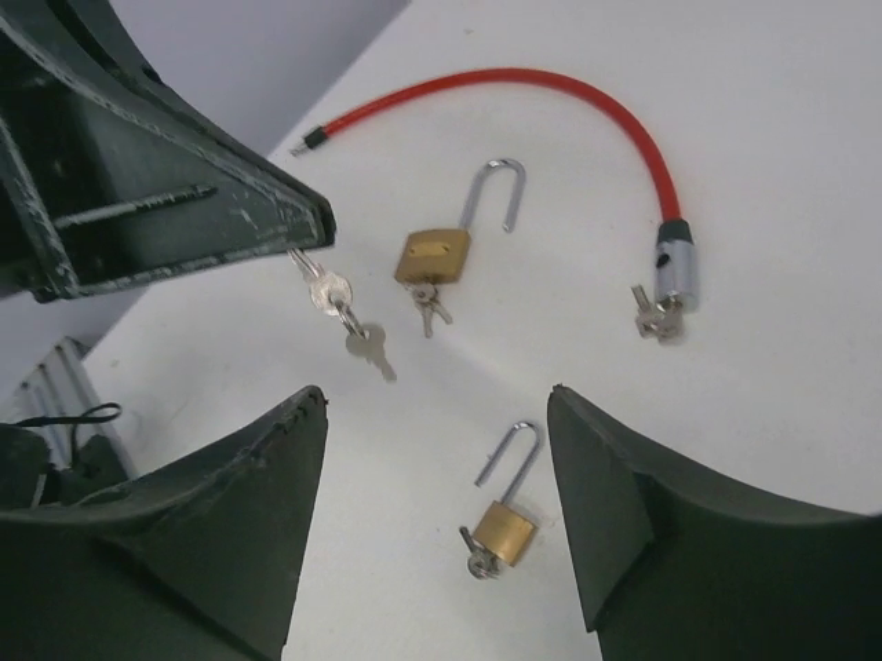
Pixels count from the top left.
gripper pushed 20 cm where it points... still short of the small padlock at (433,258)?
Yep.

How far would the fingers have to move in a straight line to touch the brass padlock at (503,533)?
18.4 cm.

Which way must you shift to be aligned with the key at (365,347): left or right?
Left.

